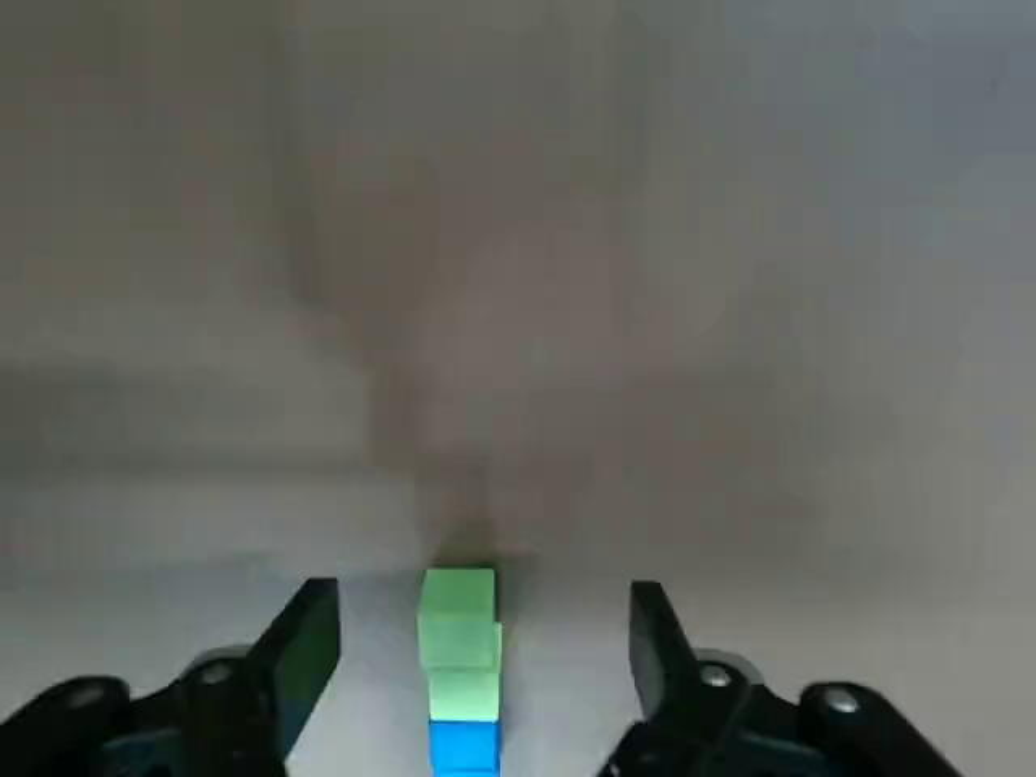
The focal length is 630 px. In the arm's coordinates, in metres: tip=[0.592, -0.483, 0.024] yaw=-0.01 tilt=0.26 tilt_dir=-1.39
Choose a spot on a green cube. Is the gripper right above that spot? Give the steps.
Green cube: pixel (458, 598)
Going straight down, the gripper lands at: (488, 544)
Offset right in the picture ≈ -0.008 m
Offset up in the picture ≈ -0.007 m
Picture right, in the arm's axes = (cos(yaw), sin(yaw)) = (cos(-0.01), sin(-0.01)) = (1.000, -0.010)
Picture up, in the arm's axes = (-sin(yaw), cos(yaw)) = (0.010, 1.000)
Move = offset right × picture right + offset up × picture up = -0.008 × (1.000, -0.010) + (-0.007) × (0.010, 1.000) = (-0.008, -0.007) m
Target = tip + move = (0.592, -0.483) + (-0.008, -0.007) = (0.584, -0.490) m
Distance to move = √((-0.008)² + (-0.007)²) = 0.011 m
Lined up (within 0.02 m)? 0.011 < 0.02, so yes
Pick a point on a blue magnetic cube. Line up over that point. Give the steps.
Blue magnetic cube: pixel (462, 745)
Going straight down, the gripper lands at: (488, 544)
Offset right in the picture ≈ -0.008 m
Offset up in the picture ≈ -0.057 m
Picture right, in the arm's axes = (cos(yaw), sin(yaw)) = (cos(-0.01), sin(-0.01)) = (1.000, -0.010)
Picture up, in the arm's axes = (-sin(yaw), cos(yaw)) = (0.010, 1.000)
Move = offset right × picture right + offset up × picture up = -0.008 × (1.000, -0.010) + (-0.057) × (0.010, 1.000) = (-0.009, -0.057) m
Target = tip + move = (0.592, -0.483) + (-0.009, -0.057) = (0.583, -0.540) m
Distance to move = √((-0.009)² + (-0.057)²) = 0.058 m
Already lined up (within 0.02 m)? 0.058 ≥ 0.02, so no
